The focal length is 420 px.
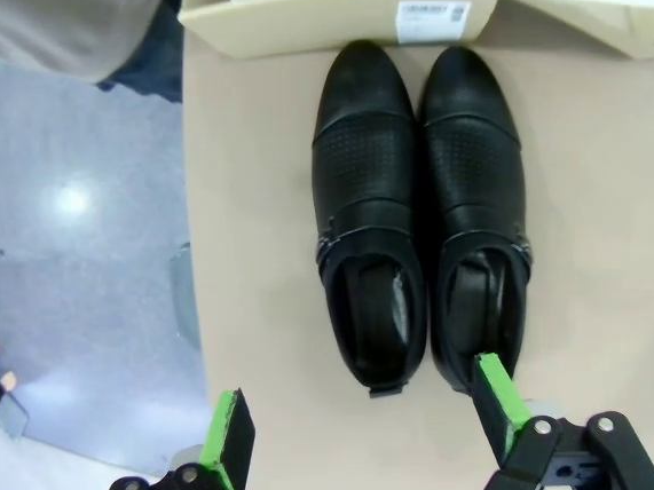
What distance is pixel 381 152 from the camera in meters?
0.293

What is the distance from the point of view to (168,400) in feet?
4.871

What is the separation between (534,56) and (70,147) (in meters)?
1.596

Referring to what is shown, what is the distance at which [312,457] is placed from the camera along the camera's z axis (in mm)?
409

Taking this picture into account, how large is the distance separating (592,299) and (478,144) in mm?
197

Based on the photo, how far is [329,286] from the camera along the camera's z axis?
0.287 metres

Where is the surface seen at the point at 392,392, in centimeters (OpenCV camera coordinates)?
(4.5, 10.2, 27.6)

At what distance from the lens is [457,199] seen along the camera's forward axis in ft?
0.911

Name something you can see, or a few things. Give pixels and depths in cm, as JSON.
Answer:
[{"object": "box", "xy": [306, 21], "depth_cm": 27.0}, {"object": "white label", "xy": [433, 14], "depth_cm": 25.3}, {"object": "shoes", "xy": [419, 210], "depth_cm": 28.6}]

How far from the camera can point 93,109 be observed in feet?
4.370

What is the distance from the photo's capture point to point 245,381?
1.330 feet

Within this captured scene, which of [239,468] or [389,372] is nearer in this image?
[239,468]

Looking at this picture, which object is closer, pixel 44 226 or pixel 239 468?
pixel 239 468

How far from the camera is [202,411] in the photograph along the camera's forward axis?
146.8cm

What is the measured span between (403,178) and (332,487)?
346 mm

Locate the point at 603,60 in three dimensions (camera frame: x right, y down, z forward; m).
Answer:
(0.261, -0.176, 0.305)

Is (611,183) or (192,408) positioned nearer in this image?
(611,183)

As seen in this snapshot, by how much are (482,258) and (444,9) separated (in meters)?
0.173
